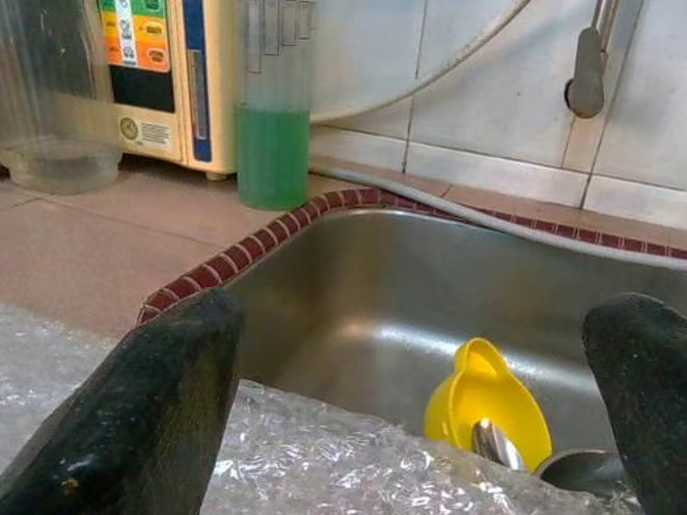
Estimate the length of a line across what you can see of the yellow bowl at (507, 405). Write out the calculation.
Physical span ≈ 9.0 cm
Edges: (442, 383), (544, 418)
Apparent span = √((544 − 442)² + (418 − 383)²) = 108 px
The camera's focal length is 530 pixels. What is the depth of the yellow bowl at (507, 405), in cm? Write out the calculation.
Depth = focal length × physical span ÷ apparent span = 530 × 9.0 ÷ 108 = 44.2 cm
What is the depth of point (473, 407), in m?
0.44
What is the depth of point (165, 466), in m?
0.07
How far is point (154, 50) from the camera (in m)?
0.45
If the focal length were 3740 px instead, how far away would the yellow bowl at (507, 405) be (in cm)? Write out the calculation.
Depth = focal length × physical span ÷ apparent span = 3740 × 9.0 ÷ 108 = 311.7 cm
